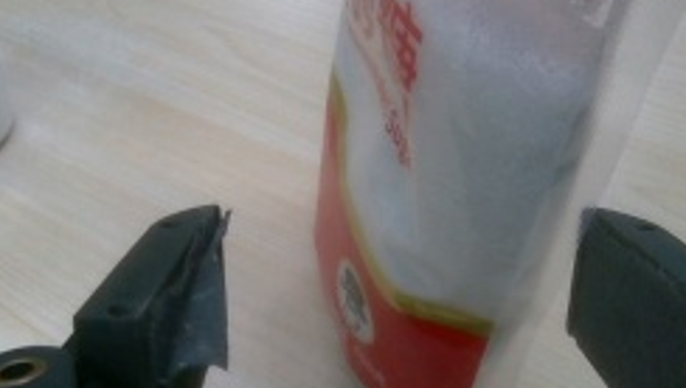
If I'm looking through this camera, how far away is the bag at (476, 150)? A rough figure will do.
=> Depth: 0.10 m.
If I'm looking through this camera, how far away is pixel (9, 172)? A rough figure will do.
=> Depth: 0.24 m.
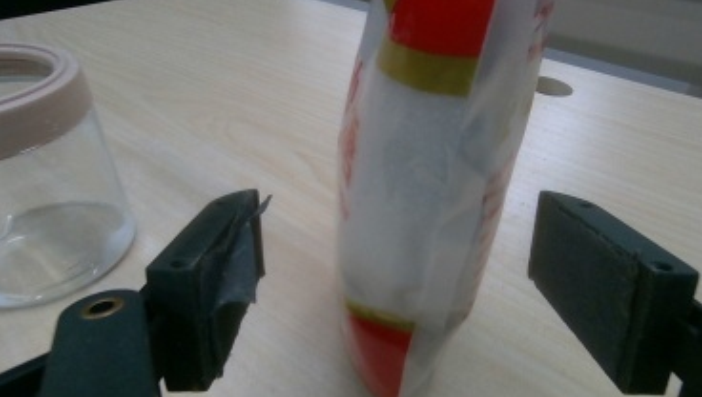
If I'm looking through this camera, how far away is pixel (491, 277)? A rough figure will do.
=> Depth: 0.21 m.
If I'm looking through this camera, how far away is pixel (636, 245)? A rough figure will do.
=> Depth: 0.07 m.
